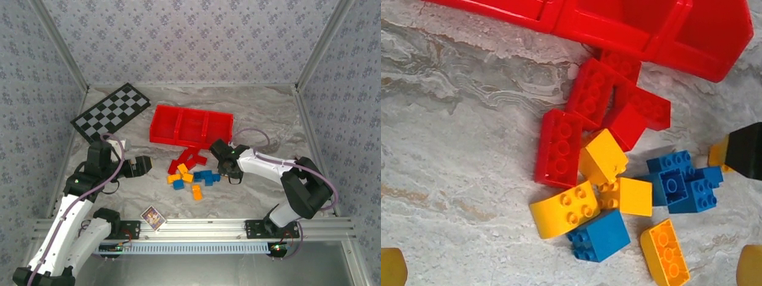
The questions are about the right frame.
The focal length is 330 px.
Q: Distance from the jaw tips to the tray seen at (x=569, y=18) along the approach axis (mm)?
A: 242
